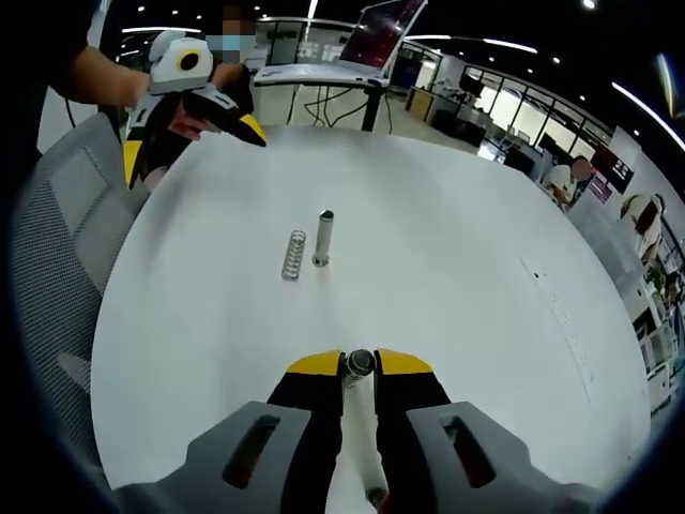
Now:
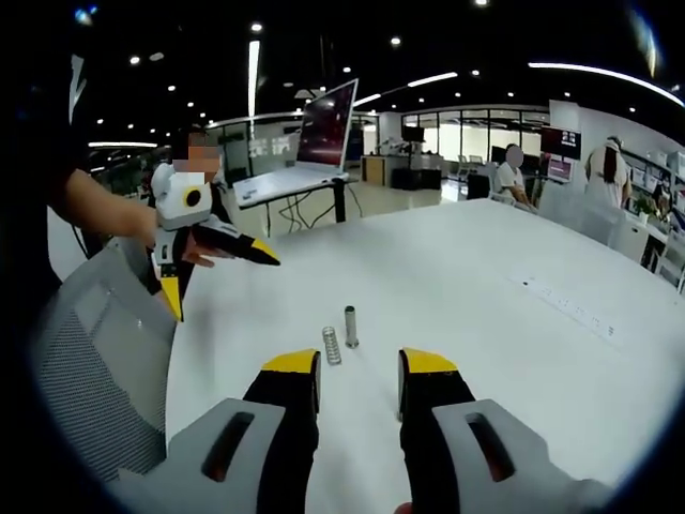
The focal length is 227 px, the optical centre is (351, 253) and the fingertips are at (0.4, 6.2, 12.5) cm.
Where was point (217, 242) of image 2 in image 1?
[207, 113]
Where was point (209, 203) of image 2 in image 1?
[207, 71]
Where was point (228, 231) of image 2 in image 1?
[220, 102]
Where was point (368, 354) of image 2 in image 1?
[336, 281]
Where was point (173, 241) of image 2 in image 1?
[156, 106]
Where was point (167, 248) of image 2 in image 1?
[145, 112]
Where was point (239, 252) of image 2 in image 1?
[226, 125]
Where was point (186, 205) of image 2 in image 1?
[180, 68]
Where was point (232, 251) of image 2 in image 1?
[220, 123]
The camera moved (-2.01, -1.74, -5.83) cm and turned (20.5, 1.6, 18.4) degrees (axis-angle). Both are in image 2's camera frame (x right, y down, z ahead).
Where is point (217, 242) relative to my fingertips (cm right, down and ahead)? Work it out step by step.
Match in image 1: (207, 113)
Lens distortion: too large to triangulate
Estimated depth: about 27.4 cm
Right of the camera: about -18.4 cm
Down from the camera: about -1.5 cm
Offset = (right, down, depth) - fingertips = (-18.4, -1.5, 27.4) - (0.4, 6.2, 12.5) = (-18.8, -7.7, 14.9) cm
If I closed now, would that point be between the fingertips? no
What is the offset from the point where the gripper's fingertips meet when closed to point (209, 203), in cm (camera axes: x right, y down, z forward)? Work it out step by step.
Match in image 1: (207, 71)
Lens distortion: too large to triangulate
Estimated depth: about 25.5 cm
Right of the camera: about -19.0 cm
Down from the camera: about -6.6 cm
Offset = (right, down, depth) - fingertips = (-19.0, -6.6, 25.5) - (0.4, 6.2, 12.5) = (-19.4, -12.8, 13.0) cm
If I closed now, would that point be between the fingertips? no
